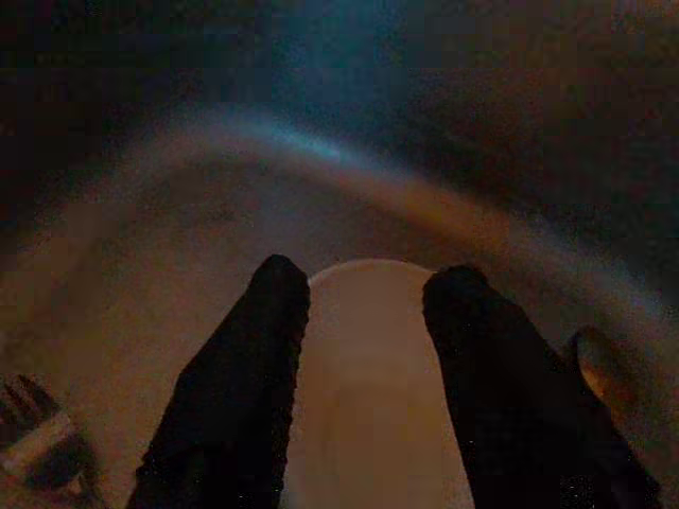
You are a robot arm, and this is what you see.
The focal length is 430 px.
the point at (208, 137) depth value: 0.277m
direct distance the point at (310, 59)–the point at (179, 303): 0.167m
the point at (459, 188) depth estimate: 0.298m
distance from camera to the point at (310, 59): 0.263m
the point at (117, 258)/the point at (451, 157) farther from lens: The point at (451, 157)
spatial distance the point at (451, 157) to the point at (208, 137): 0.162m
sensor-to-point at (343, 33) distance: 0.249m
